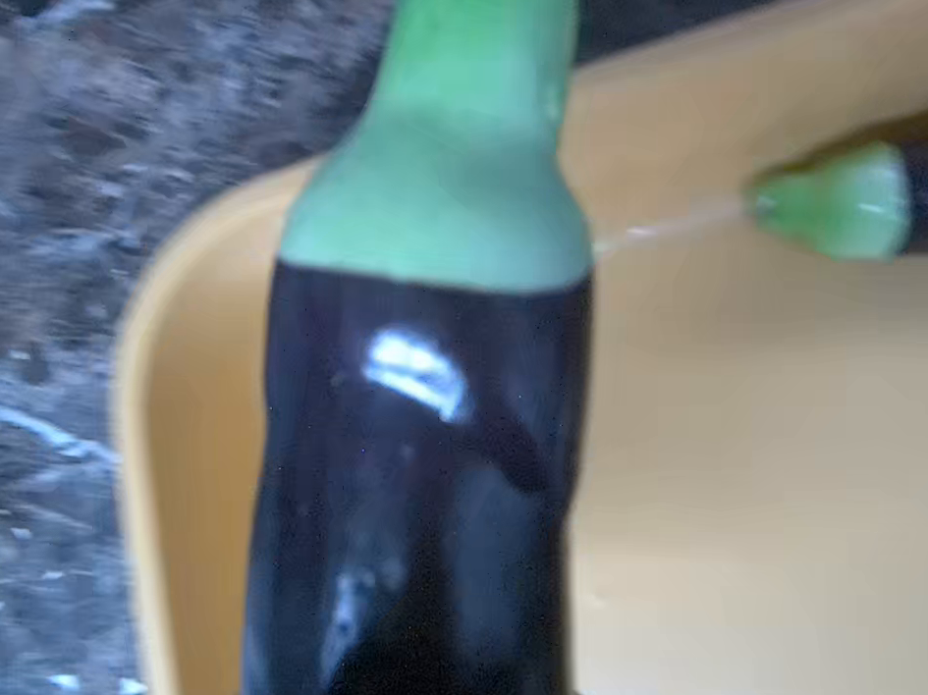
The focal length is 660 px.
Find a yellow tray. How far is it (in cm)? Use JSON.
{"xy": [913, 657], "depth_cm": 18.9}
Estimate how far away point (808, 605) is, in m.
0.196
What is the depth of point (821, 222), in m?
0.180
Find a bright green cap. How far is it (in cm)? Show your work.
Location: (835, 202)
Edge pixels: (821, 158), (846, 259)
Size in pixels = sqrt((846 - 821)^2 + (259 - 158)^2) = 104 px
Physical size ≈ 2.7 cm
Depth = focal length * physical size / size in pixels = 660 * 2.7 / 104 = 17.1 cm
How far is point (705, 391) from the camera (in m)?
0.204
